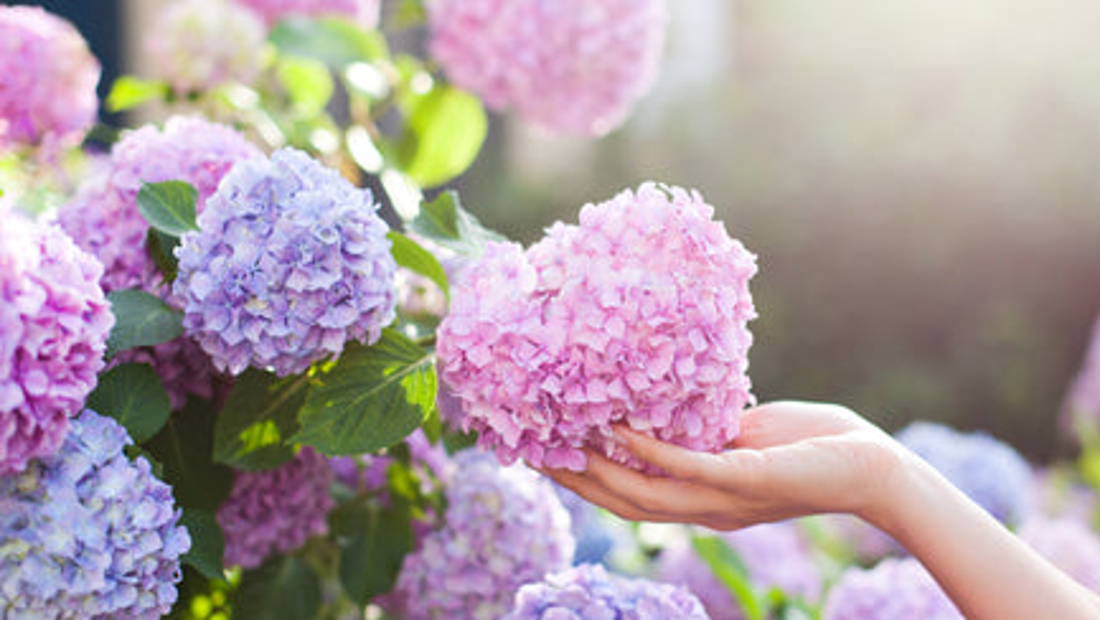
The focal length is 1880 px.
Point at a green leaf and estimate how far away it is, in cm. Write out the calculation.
Pixel: (369, 397)
Edges: (301, 443), (430, 357)
Size in pixels = √((430 − 301)² + (443 − 357)²) = 155 px
True size ≈ 9.4 cm
Distance = focal length × true size / size in pixels = 1880 × 9.4 / 155 = 114.0 cm
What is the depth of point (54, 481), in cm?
105.6
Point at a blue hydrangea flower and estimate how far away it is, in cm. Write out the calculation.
Pixel: (285, 268)
Edges: (209, 354), (356, 189)
Size in pixels = √((356 − 209)² + (354 − 189)²) = 221 px
True size ≈ 13.1 cm
Distance = focal length × true size / size in pixels = 1880 × 13.1 / 221 = 111.4 cm
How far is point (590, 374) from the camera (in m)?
1.093
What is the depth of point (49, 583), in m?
1.043
